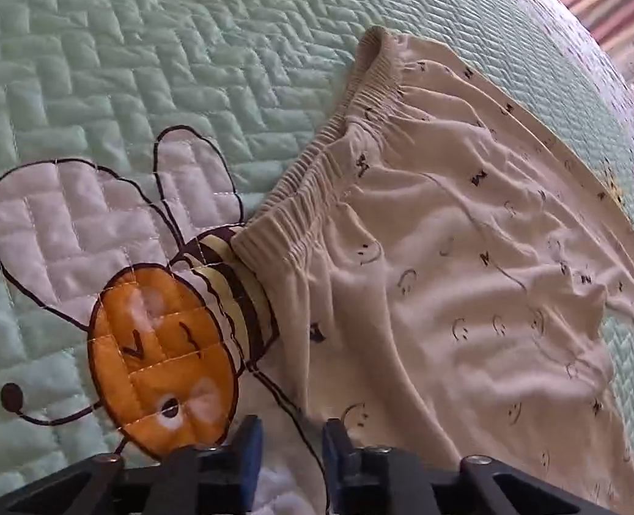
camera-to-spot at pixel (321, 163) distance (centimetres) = 21.5
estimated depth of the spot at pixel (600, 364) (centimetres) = 29.3
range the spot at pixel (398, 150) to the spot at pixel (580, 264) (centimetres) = 23.6
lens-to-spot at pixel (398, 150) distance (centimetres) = 26.2
